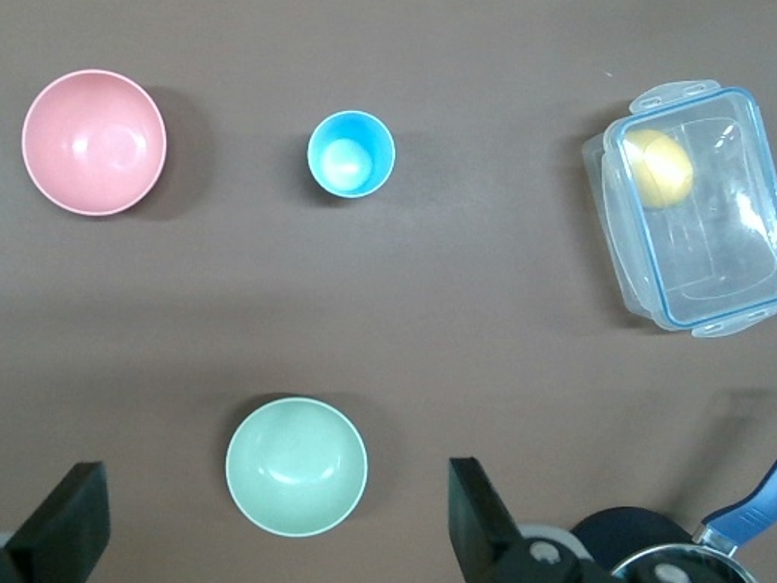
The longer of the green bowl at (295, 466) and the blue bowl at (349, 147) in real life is the green bowl.
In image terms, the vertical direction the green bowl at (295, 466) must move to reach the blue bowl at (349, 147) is up.
